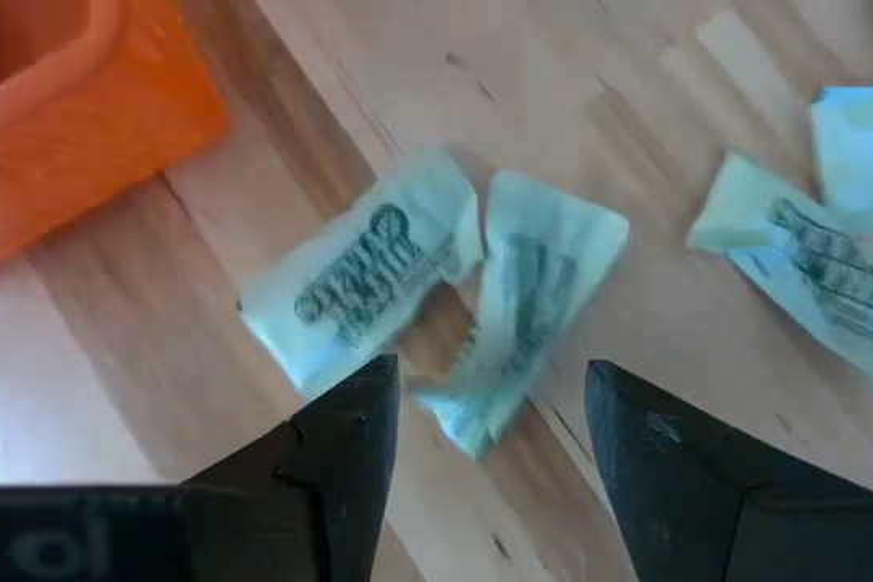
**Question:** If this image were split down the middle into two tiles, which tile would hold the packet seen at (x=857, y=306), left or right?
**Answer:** right

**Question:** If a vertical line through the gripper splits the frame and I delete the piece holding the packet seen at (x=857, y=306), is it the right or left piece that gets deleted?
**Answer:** right

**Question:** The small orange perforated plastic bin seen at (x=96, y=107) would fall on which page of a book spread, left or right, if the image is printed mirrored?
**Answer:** right

